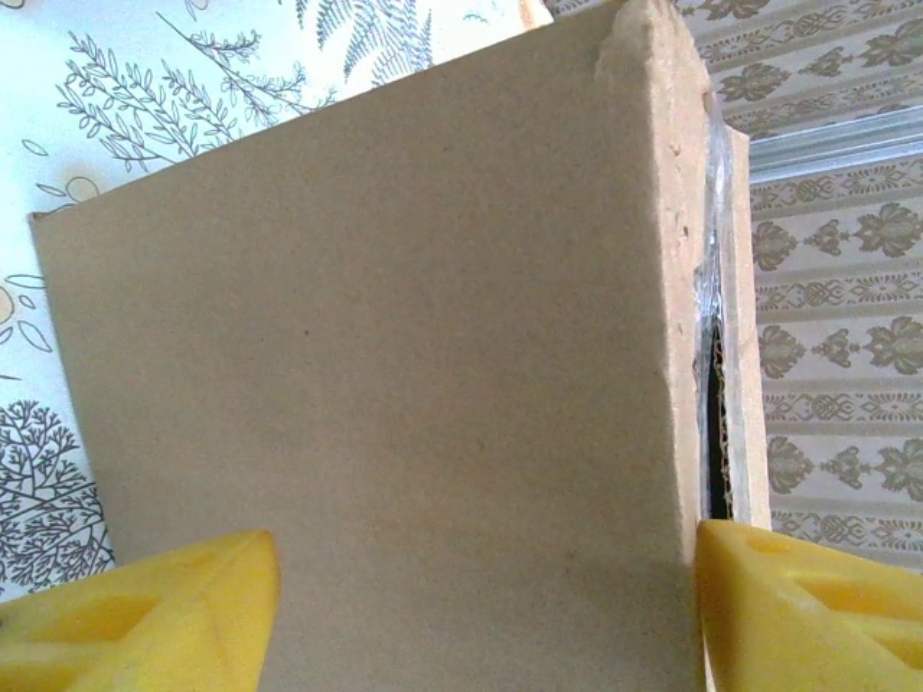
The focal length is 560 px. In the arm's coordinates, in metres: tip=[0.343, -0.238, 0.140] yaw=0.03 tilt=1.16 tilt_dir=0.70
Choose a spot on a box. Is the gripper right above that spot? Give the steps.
Box: pixel (382, 332)
Going straight down, the gripper lands at: (477, 552)
Gap right in the picture ~ -0.009 m
Gap up in the picture ~ 0.037 m
Picture right, in the arm's axes = (cos(yaw), sin(yaw)) = (cos(0.03), sin(0.03)) = (1.000, 0.030)
Picture up, in the arm's axes = (-sin(yaw), cos(yaw)) = (-0.030, 1.000)
Move = gap right * picture right + gap up * picture up = -0.009 * (1.000, 0.030) + 0.037 * (-0.030, 1.000) = (-0.010, 0.037) m
New position = tip + move = (0.343, -0.238) + (-0.010, 0.037) = (0.333, -0.201) m
Distance to move = sqrt((-0.010)**2 + 0.037**2) = 0.038 m
Lined up (within 0.02 m)? 0.038 >= 0.02, so no
